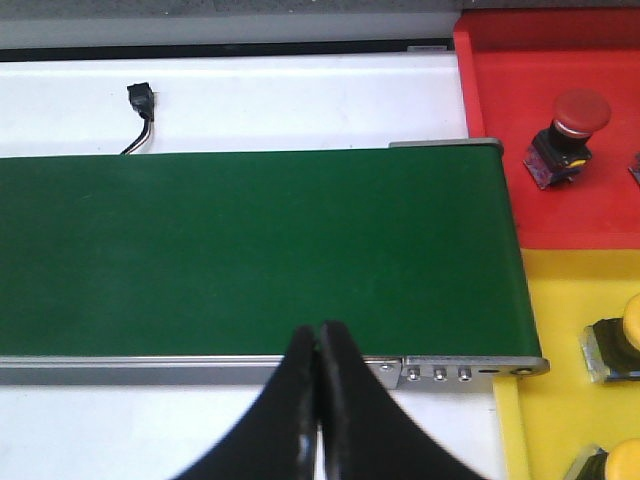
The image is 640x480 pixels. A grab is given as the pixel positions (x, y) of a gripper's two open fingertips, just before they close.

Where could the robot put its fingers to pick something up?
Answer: [[122, 110], [166, 100]]

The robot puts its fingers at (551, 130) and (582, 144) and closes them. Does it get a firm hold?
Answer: No

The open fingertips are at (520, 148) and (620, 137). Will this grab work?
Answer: Yes

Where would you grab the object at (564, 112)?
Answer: [[527, 122], [608, 154]]

